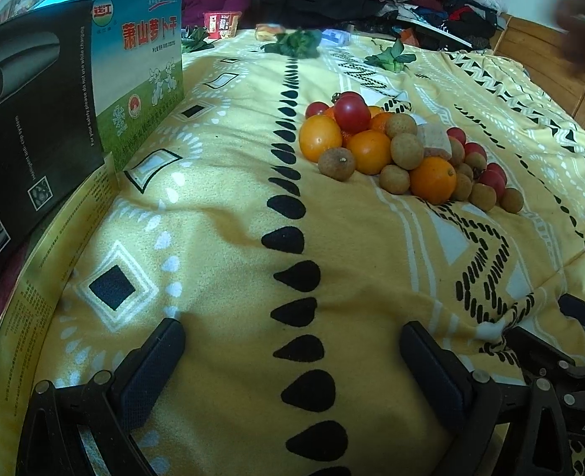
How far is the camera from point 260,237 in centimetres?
10.9

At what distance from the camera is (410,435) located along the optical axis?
6.1 cm

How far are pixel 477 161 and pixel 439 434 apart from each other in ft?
0.723

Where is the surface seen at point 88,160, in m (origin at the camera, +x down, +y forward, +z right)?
(-0.041, 0.096, -0.104)

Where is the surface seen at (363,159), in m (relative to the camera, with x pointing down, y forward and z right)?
(-0.056, 0.172, 0.050)

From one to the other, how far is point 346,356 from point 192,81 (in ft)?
1.164

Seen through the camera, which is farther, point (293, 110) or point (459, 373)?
point (293, 110)

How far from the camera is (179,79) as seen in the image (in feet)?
0.752

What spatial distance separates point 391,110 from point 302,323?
254 millimetres

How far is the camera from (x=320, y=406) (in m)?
0.069

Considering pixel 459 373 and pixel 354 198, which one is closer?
pixel 459 373

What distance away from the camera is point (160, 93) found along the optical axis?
0.638 feet

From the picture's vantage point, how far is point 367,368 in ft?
0.264

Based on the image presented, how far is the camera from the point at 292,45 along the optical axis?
419 mm

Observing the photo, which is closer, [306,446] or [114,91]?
[306,446]

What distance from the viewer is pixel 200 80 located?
27.9 cm

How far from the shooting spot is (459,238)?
0.132 meters

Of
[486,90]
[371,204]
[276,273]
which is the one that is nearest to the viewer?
[276,273]

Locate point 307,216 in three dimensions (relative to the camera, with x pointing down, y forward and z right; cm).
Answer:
(-1.0, 12.2, 0.7)

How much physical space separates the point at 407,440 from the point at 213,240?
0.337 feet

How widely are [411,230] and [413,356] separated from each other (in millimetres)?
74

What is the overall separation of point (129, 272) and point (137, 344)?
3.2 centimetres

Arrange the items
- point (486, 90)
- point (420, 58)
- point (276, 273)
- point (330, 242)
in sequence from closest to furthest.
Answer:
point (276, 273) < point (330, 242) < point (486, 90) < point (420, 58)
